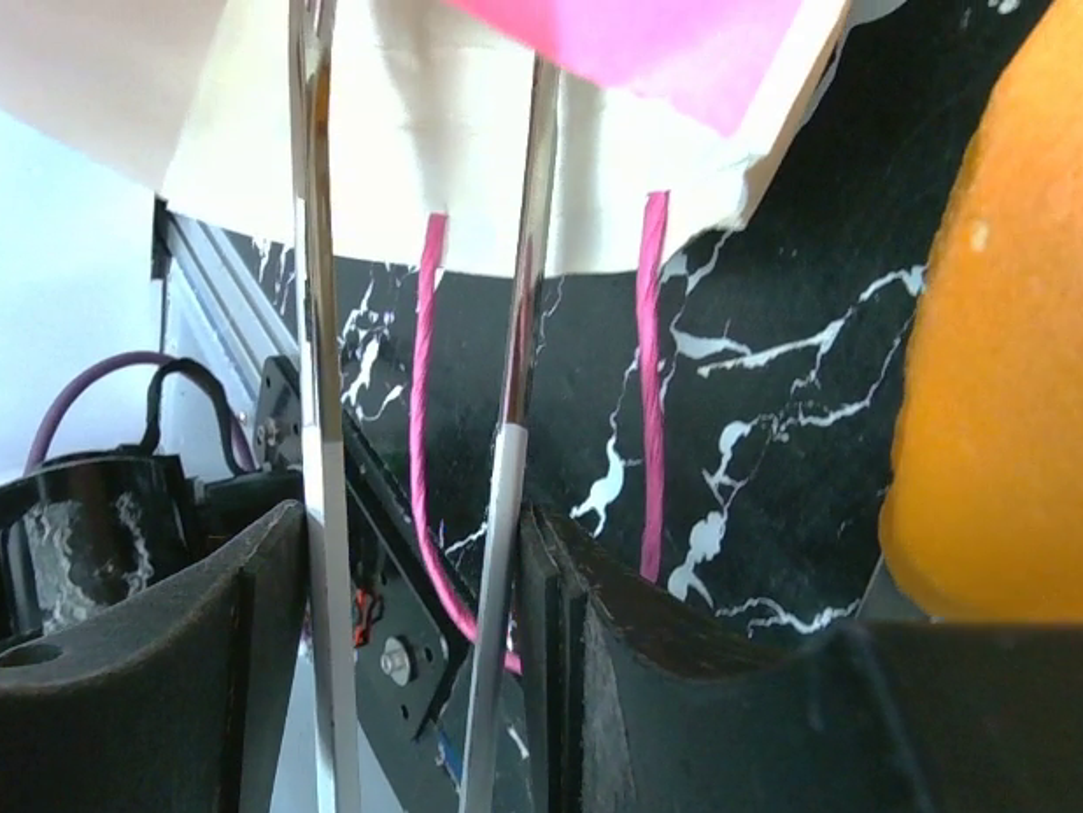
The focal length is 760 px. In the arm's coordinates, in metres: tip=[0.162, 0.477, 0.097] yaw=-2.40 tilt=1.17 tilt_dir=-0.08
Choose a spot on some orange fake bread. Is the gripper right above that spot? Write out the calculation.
Orange fake bread: pixel (1052, 349)
Spot straight below the gripper: (665, 475)
Offset right in the image ~ 0.095 m
Offset up in the image ~ 0.035 m
Image right, in the arm's axes = (cos(yaw), sin(yaw)) = (cos(-2.40), sin(-2.40)) = (-0.737, -0.675)
Image up, in the arm's axes = (-sin(yaw), cos(yaw)) = (0.675, -0.737)
Move = offset right * image right + offset up * image up = 0.095 * (-0.737, -0.675) + 0.035 * (0.675, -0.737) = (-0.046, -0.090) m
New position = tip + move = (0.162, 0.477) + (-0.046, -0.090) = (0.116, 0.387) m
Length of the move = sqrt((-0.046)**2 + (-0.090)**2) = 0.101 m
Lined up (within 0.02 m)? 0.101 >= 0.02, so no
